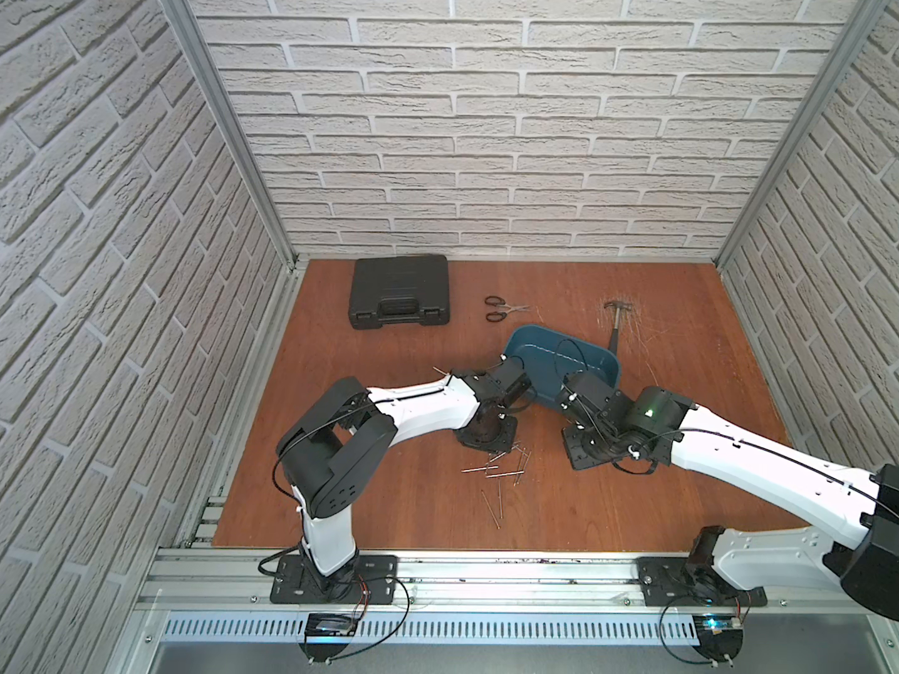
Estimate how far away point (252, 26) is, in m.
0.828
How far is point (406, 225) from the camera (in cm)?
119.3
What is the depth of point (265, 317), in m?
1.154
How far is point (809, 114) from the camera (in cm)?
92.1
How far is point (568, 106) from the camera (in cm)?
94.0
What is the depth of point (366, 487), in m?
0.511
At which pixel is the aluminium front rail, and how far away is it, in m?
(457, 585), 0.764 m
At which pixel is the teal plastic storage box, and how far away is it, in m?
(547, 357), 1.041 m
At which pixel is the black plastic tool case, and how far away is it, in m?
(386, 289), 1.105 m
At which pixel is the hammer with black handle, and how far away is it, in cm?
(619, 307), 112.2 cm
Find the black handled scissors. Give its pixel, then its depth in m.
(494, 316), 1.111 m
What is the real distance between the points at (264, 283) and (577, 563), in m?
0.949
